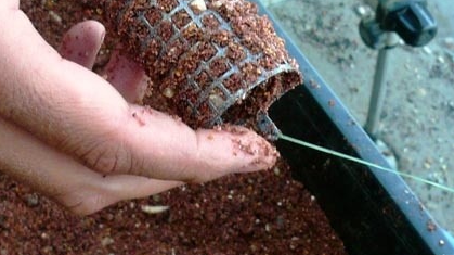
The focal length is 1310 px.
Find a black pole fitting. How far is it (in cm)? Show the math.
Pixel: (400, 22)
Endpoints: (360, 27), (433, 17)
Size in pixels = sqrt((433 - 360)^2 + (27 - 17)^2) = 74 px
Real size: about 8.3 cm
Distance = focal length * real size / size in pixels = 1310 * 8.3 / 74 = 146.9 cm
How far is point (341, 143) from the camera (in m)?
1.081
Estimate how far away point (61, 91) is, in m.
0.933
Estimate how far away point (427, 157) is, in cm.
167.7
